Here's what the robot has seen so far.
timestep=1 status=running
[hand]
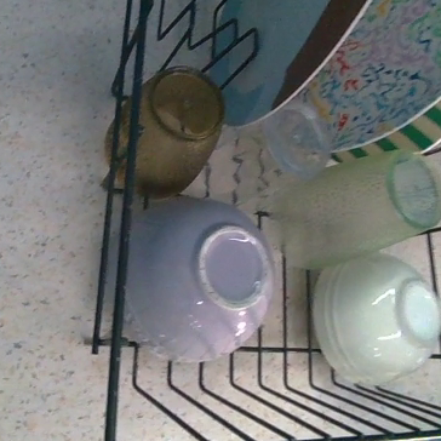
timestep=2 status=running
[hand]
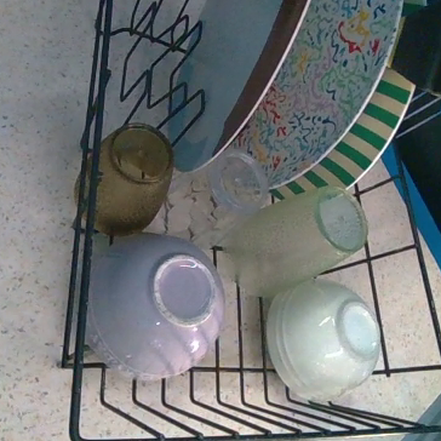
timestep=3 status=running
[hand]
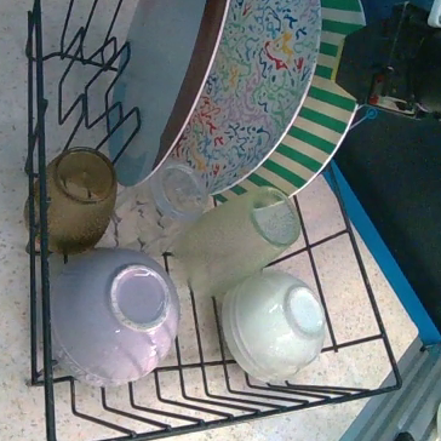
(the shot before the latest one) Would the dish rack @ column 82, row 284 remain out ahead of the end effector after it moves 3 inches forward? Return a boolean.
True
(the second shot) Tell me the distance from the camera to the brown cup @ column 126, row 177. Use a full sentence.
From where the picture was taken, the brown cup @ column 126, row 177 is about 13.1 inches away.
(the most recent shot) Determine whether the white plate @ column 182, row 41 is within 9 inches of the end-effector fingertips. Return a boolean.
False
